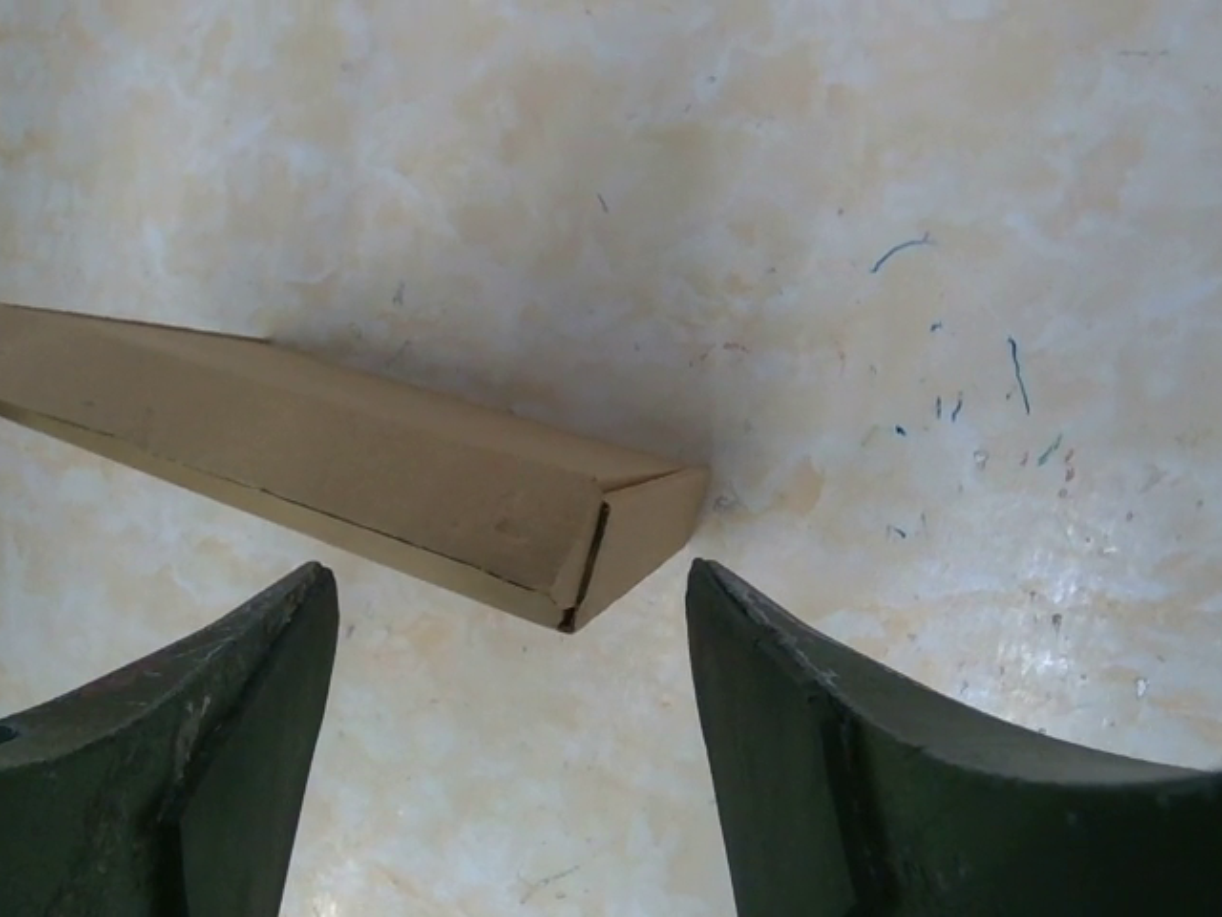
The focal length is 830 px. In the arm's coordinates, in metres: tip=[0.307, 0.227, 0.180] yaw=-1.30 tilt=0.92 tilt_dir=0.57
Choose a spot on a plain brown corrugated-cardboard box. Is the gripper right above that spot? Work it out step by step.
Plain brown corrugated-cardboard box: pixel (512, 511)
Where the gripper would land: (543, 566)
Error right in the picture: about -0.010 m
Error up in the picture: about 0.010 m
Picture right, in the arm's axes = (cos(yaw), sin(yaw)) = (cos(-1.30), sin(-1.30)) = (0.267, -0.964)
Picture up, in the arm's axes = (-sin(yaw), cos(yaw)) = (0.964, 0.267)
Move = error right * picture right + error up * picture up = -0.010 * (0.267, -0.964) + 0.010 * (0.964, 0.267) = (0.007, 0.012) m
New position = tip + move = (0.307, 0.227) + (0.007, 0.012) = (0.314, 0.239) m
Distance to move = sqrt(0.007^2 + 0.012^2) = 0.014 m
Lined up (within 0.02 m)? 0.014 < 0.02, so yes
